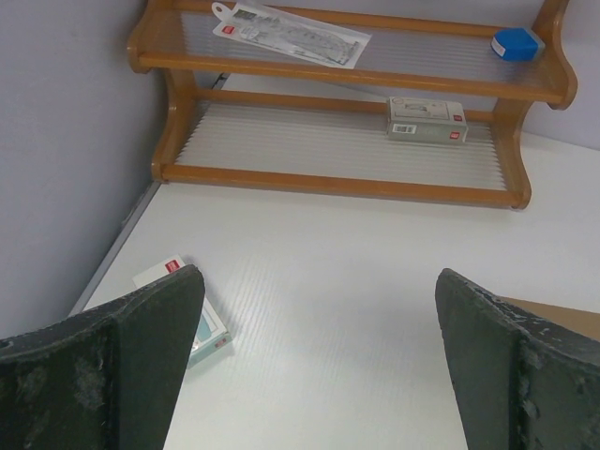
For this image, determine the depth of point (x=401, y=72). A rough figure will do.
The distance between the lens and point (x=401, y=72) is 18 in.
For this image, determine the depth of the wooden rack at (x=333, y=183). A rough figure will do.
The distance between the lens and the wooden rack at (x=333, y=183) is 21 in.
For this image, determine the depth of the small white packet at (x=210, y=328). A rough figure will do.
The distance between the lens and the small white packet at (x=210, y=328) is 16 in.
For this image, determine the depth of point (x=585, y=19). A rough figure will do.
The distance between the lens and point (x=585, y=19) is 19 in.
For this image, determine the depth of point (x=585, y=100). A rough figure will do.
The distance between the lens and point (x=585, y=100) is 22 in.
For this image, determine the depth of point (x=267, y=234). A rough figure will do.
The distance between the lens and point (x=267, y=234) is 20 in.
